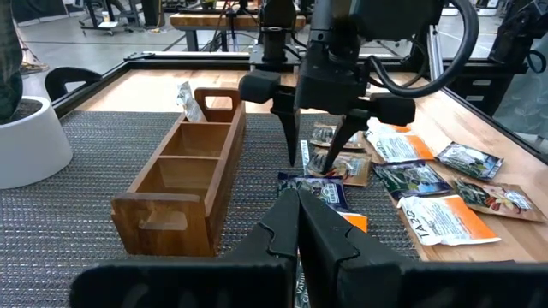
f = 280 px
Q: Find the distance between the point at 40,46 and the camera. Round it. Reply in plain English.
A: The point at 40,46 has a depth from the camera of 293 cm.
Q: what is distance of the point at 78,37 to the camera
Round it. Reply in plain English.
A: The point at 78,37 has a depth from the camera of 336 cm.
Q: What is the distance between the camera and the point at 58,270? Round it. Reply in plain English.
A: The range from the camera to the point at 58,270 is 23 cm.
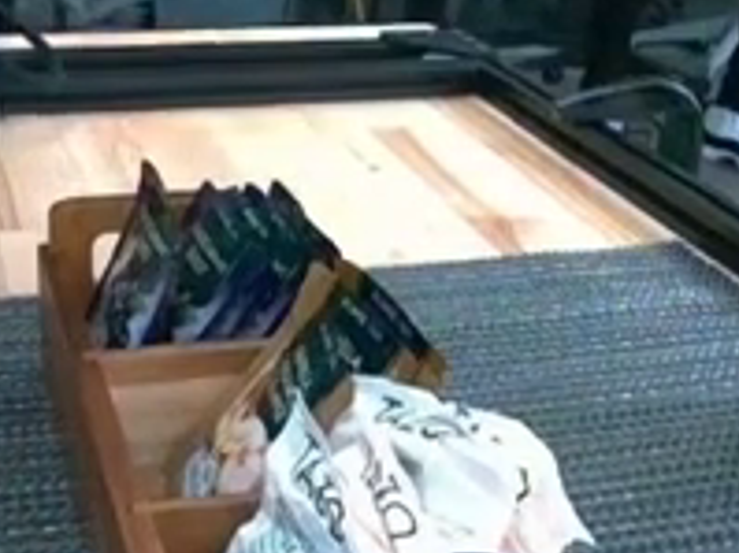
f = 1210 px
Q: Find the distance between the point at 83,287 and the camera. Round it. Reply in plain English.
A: The point at 83,287 has a depth from the camera of 39 cm.
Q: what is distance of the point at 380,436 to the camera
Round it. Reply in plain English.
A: The point at 380,436 has a depth from the camera of 27 cm.
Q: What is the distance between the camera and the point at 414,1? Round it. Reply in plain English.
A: The range from the camera to the point at 414,1 is 220 cm.
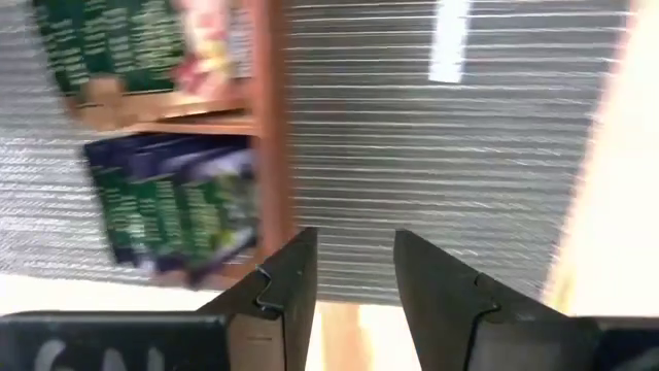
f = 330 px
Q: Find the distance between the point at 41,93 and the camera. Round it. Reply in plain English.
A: The point at 41,93 has a depth from the camera of 22 cm.
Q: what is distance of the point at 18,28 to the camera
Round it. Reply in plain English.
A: The point at 18,28 has a depth from the camera of 20 cm.
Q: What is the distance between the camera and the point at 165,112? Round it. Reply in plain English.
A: The range from the camera to the point at 165,112 is 16 cm.
